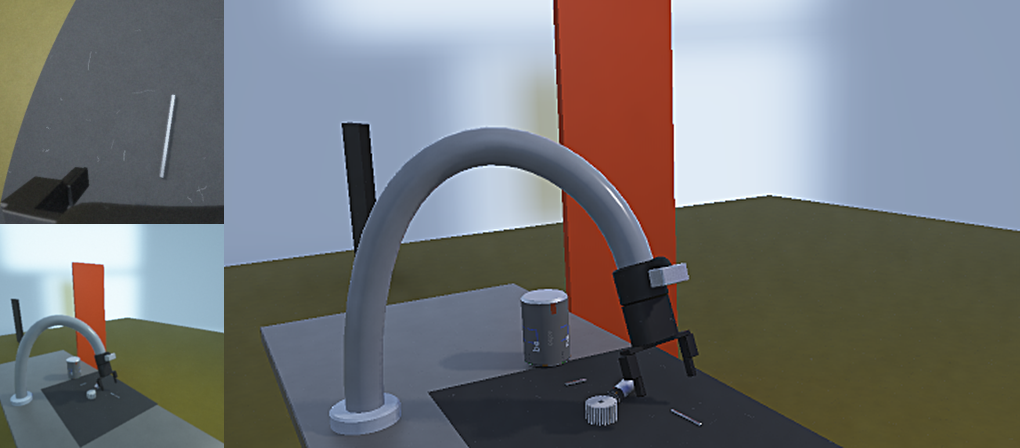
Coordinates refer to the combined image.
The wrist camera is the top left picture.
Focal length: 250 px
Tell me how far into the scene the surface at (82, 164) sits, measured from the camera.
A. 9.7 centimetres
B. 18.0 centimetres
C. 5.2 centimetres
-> B
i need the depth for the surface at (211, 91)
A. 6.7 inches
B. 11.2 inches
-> A
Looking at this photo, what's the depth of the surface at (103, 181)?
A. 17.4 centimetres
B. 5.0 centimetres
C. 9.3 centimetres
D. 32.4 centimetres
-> A
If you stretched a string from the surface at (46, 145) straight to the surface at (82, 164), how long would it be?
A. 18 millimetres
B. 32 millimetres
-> B
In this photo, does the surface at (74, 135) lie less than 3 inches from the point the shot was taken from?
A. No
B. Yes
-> A
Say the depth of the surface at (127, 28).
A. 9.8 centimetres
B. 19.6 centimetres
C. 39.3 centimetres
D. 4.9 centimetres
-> B
